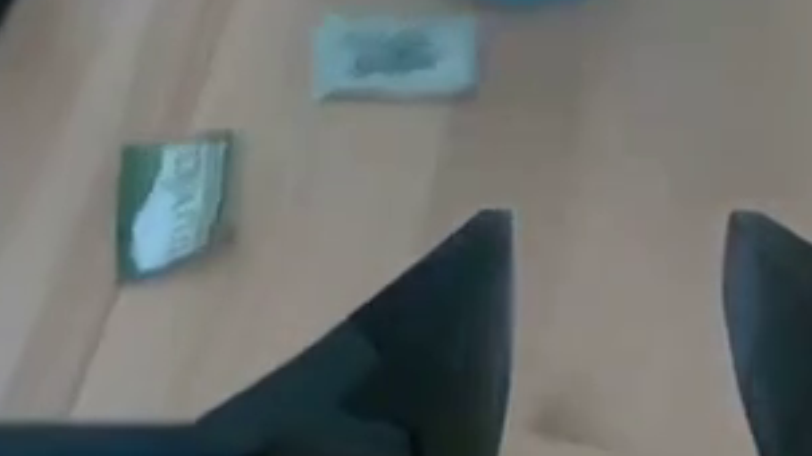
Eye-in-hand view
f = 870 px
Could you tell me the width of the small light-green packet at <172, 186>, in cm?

Around 3.6 centimeters across.

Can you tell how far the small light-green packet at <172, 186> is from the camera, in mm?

Somewhere near 287 millimeters.

